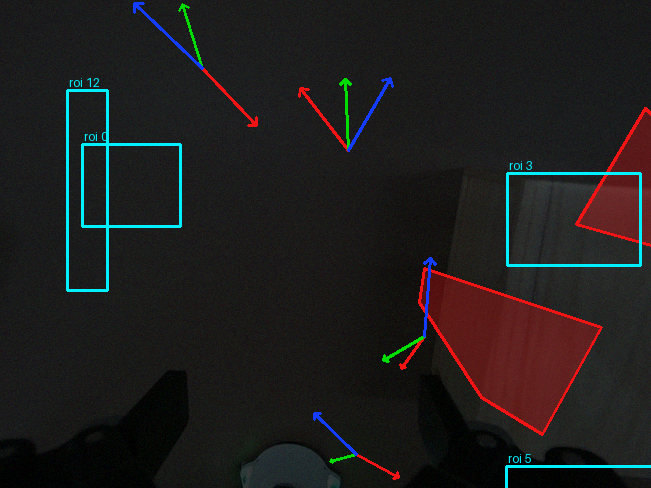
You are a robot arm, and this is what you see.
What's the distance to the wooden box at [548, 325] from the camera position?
17in
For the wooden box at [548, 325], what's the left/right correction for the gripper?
right 10in
